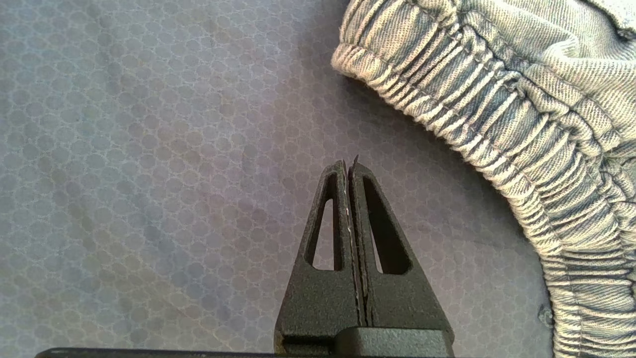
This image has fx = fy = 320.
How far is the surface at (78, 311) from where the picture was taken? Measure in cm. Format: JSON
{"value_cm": 13.9}
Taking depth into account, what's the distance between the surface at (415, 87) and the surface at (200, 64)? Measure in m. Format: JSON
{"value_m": 0.104}
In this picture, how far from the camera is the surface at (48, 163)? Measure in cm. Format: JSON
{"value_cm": 13.9}
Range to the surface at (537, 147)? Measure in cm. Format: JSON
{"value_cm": 14.3}
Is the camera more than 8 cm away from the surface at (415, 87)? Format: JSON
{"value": true}
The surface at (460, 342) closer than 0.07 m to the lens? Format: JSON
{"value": false}
